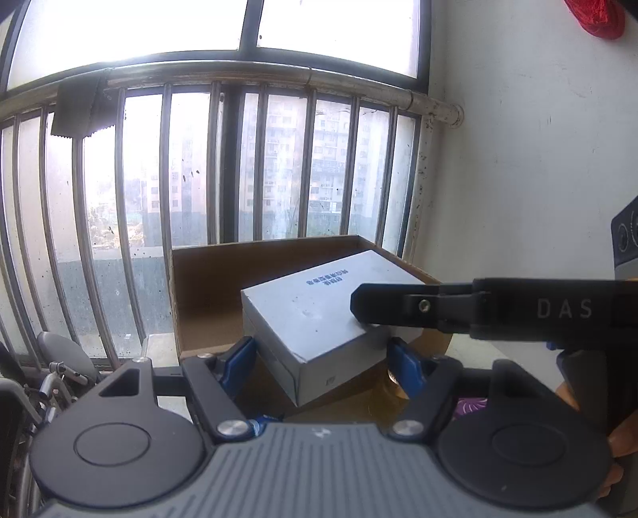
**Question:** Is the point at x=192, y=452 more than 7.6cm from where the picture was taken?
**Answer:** no

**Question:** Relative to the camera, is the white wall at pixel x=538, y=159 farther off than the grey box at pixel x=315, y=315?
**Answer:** yes

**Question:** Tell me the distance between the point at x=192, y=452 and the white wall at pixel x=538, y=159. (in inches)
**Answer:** 35.0in

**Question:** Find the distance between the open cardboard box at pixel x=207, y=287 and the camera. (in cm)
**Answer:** 52.6cm

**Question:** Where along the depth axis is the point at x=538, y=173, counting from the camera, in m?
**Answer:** 0.616m

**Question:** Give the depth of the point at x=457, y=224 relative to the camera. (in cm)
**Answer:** 92.0cm

